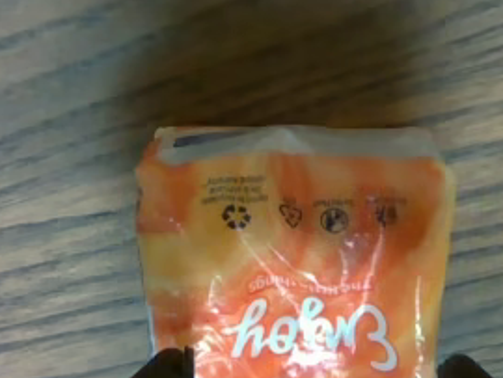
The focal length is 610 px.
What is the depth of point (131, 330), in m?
0.130
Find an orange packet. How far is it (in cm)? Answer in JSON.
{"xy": [295, 216], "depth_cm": 8.5}
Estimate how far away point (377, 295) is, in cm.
8.9
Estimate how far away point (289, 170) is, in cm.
8.5
